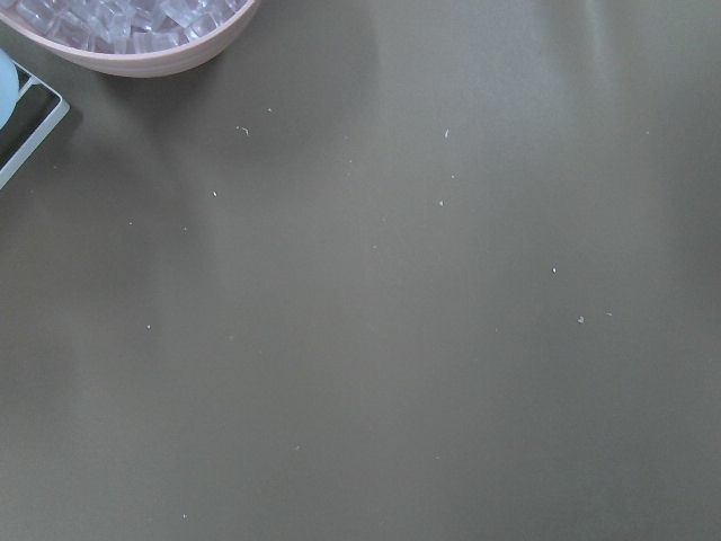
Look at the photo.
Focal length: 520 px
Prompt: The surface at column 276, row 488 — depth, in mm? Return JSON.
Response: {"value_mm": 392}

Prompt: Camera distance of the surface at column 150, row 274, in mm? Return JSON.
Response: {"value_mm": 387}

Prompt: The surface at column 143, row 496 — depth, in mm? Return JSON.
Response: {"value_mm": 375}

